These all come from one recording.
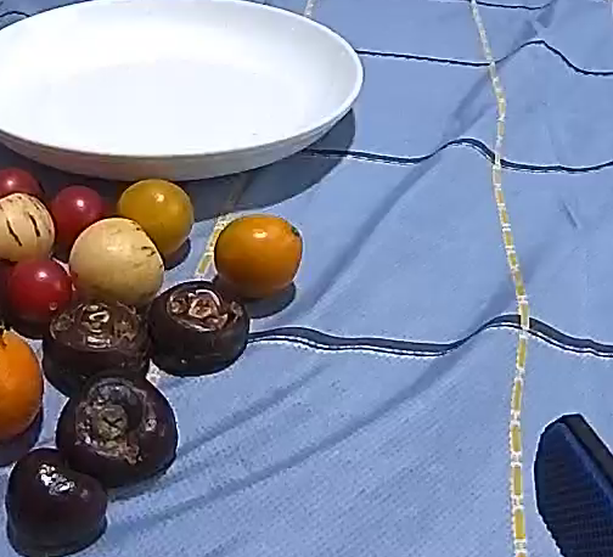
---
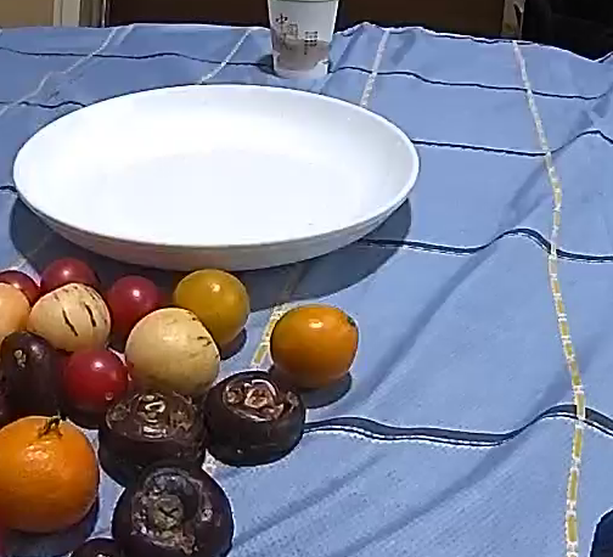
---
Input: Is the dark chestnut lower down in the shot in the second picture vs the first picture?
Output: Yes.
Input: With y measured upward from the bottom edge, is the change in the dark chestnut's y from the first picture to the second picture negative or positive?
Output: Negative.
